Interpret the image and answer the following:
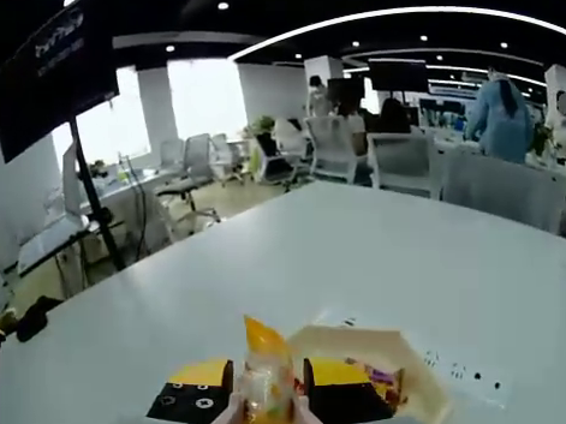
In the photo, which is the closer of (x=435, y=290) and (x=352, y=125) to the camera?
(x=435, y=290)

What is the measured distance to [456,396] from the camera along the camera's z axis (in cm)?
17.5

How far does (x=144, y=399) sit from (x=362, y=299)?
1.116 feet

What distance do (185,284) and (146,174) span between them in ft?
6.364

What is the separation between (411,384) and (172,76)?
542.6 centimetres

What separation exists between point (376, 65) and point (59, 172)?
4.600m

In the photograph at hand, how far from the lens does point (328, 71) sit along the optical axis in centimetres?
532.4

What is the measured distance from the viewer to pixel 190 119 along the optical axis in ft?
15.134

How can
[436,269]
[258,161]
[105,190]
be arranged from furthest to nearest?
[258,161]
[105,190]
[436,269]

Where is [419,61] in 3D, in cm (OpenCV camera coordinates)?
(135.9, -153.1, 193.6)

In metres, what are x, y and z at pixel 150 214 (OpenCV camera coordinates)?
(-1.226, -0.002, 2.146)

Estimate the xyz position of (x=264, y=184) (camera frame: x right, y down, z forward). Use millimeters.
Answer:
(-282, -441, 4021)

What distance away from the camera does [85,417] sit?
165mm

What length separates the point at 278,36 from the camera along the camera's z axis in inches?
149.47

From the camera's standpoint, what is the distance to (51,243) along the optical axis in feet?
1.647

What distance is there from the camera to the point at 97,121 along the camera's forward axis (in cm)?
330.2

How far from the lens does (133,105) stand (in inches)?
148.34

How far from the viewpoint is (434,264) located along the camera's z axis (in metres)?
0.413

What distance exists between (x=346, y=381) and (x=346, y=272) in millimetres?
372

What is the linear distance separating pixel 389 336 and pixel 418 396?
82 millimetres

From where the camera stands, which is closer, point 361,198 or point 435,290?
point 435,290

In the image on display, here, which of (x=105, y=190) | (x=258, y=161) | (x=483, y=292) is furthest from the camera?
(x=258, y=161)

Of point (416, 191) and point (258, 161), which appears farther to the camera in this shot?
point (258, 161)
